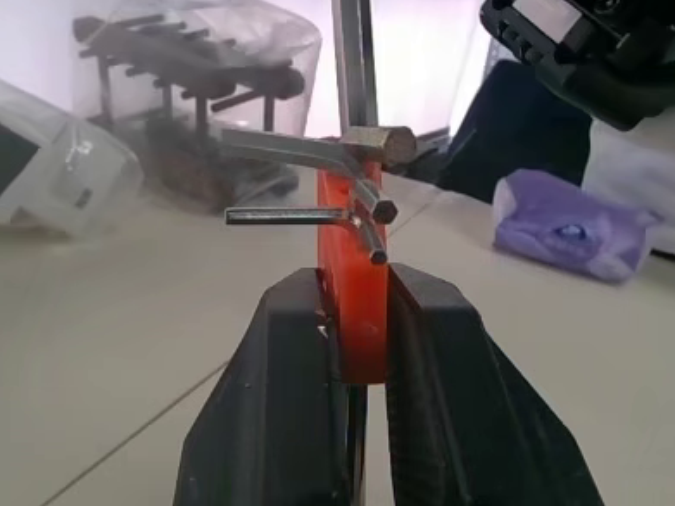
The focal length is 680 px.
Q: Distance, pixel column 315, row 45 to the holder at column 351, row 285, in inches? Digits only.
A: 22.0
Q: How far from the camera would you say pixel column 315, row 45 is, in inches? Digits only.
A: 24.0
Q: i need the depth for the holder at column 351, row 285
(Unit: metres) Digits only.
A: 0.083
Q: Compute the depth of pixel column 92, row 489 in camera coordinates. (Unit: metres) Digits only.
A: 0.288
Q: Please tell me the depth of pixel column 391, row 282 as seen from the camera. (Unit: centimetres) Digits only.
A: 8.7
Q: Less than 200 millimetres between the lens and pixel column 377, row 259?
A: yep
